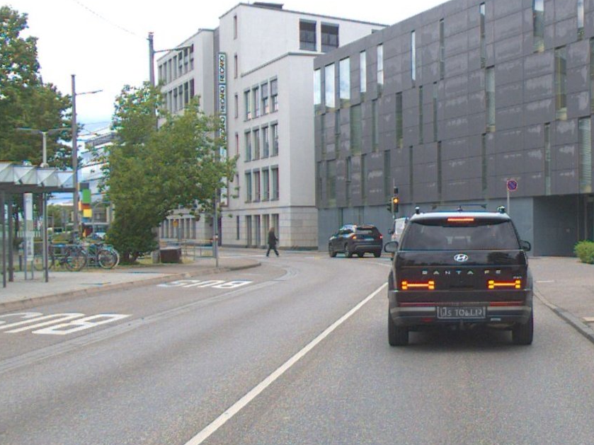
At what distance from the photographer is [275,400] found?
10.4 m

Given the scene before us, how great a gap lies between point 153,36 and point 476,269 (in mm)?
39635

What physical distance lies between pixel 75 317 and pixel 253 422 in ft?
43.7

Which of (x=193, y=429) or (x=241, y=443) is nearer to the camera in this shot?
(x=241, y=443)

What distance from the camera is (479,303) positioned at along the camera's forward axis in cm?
1349

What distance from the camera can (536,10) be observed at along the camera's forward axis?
2093 inches

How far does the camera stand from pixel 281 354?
14.1 metres

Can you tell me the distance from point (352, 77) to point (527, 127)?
2449 cm

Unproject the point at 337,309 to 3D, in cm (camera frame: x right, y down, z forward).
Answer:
(76, 157, 2168)

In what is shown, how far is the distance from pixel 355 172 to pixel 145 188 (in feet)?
102

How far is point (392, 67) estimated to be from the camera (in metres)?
70.5

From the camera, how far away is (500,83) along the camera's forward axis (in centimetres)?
5652

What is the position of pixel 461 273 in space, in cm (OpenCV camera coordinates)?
(195, 58, 1344)

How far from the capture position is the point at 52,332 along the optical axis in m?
18.9

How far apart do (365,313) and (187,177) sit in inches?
991

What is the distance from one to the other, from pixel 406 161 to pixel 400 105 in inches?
143

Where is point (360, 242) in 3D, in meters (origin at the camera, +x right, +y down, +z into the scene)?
(3.31, 0.99, 59.35)

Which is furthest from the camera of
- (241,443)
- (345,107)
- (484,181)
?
(345,107)

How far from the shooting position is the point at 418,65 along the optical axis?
6625 cm

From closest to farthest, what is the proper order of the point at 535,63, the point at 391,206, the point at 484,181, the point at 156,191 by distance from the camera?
the point at 156,191 → the point at 535,63 → the point at 484,181 → the point at 391,206

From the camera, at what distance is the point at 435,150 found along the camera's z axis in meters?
64.1

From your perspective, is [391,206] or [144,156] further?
[391,206]

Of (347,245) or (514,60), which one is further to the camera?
(347,245)
